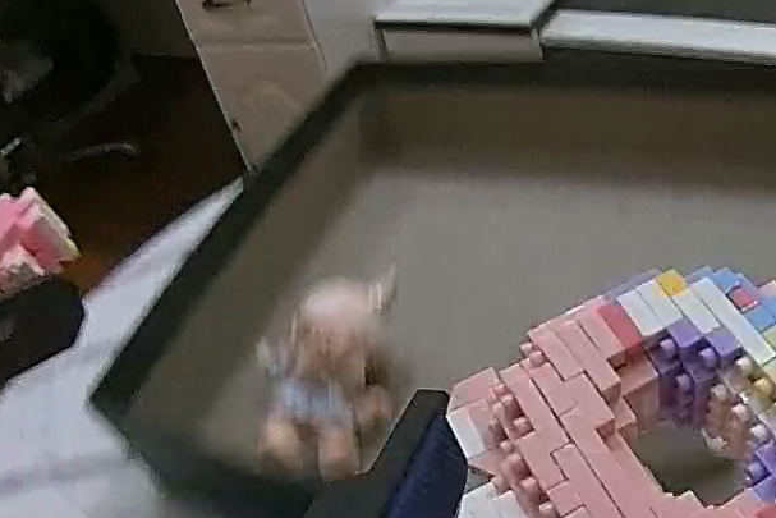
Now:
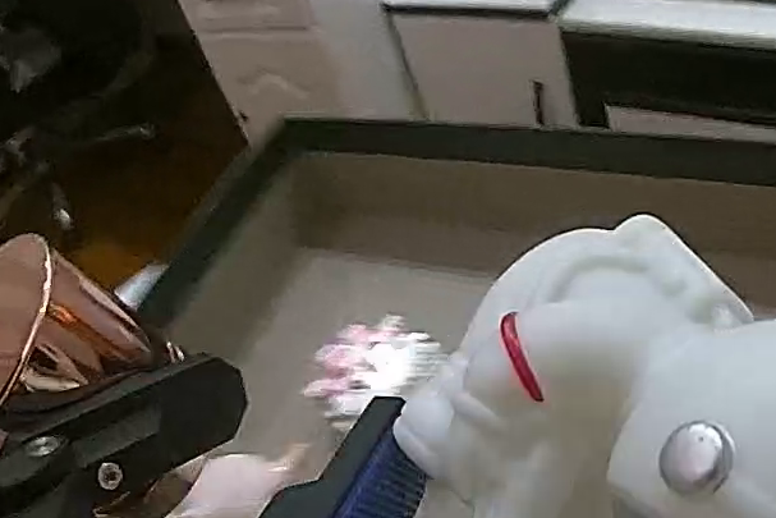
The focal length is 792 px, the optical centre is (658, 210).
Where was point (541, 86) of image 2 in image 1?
hidden
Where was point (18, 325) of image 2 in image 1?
moved
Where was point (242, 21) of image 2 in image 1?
[242, 32]
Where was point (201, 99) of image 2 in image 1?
[183, 118]
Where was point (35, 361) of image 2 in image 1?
moved
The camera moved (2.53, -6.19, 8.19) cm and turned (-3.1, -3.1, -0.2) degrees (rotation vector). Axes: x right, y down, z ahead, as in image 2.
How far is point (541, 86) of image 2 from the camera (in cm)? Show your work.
In image 1: hidden, so can't triangulate
Depth by eye ≈ 118.3 cm
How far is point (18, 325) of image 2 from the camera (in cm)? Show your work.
In image 1: it moved, so can't triangulate
Depth by eye ≈ 10.9 cm
